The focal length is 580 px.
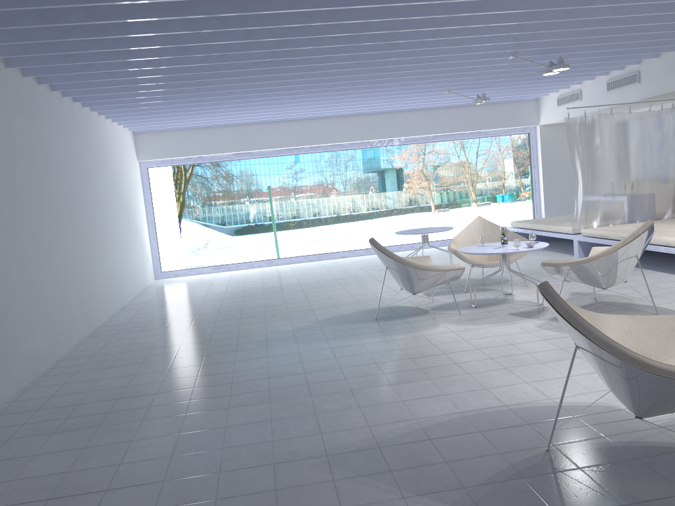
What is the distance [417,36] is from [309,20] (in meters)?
1.24

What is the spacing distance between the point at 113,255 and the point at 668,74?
7232mm

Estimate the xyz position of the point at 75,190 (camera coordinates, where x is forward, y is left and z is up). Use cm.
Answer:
(614, 275, 66)

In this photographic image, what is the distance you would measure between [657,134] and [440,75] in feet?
10.1

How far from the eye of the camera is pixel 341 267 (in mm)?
9145

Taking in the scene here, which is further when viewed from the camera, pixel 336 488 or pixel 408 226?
pixel 408 226

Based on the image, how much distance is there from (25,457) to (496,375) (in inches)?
106

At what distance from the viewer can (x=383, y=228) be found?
12086mm

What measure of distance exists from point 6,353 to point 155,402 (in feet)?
4.19

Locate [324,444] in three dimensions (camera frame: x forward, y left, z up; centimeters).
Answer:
(287, 6, -94)

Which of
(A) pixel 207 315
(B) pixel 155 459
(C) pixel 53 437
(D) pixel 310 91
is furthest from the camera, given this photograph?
(D) pixel 310 91

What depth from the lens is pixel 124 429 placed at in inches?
131

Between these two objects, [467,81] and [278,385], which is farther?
[467,81]

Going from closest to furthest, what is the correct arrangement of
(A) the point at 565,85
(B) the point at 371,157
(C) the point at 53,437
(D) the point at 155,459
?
(D) the point at 155,459
(C) the point at 53,437
(A) the point at 565,85
(B) the point at 371,157

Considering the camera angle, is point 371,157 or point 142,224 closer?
point 142,224

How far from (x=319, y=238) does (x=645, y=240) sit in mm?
7809

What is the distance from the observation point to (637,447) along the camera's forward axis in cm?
253

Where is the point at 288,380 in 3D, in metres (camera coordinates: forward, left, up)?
(3.91, 0.33, -0.85)

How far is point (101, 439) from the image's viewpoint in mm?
3217

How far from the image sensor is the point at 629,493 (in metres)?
2.19

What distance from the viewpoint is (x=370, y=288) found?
7085 millimetres

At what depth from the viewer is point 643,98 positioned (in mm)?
7658

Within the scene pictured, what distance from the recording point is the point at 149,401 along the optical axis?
12.3ft
